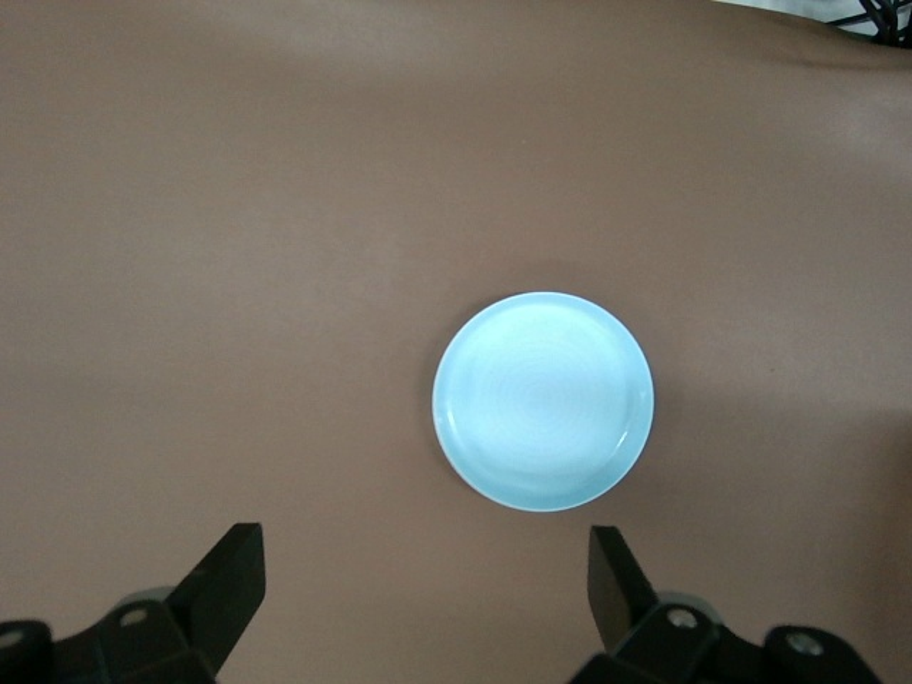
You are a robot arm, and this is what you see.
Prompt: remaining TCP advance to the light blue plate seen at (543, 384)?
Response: About 31.5 cm.

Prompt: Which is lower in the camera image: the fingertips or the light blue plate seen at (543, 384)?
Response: The fingertips.

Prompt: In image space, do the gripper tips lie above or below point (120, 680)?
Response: Above.

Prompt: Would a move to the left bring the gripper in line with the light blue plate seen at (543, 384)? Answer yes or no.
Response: No.

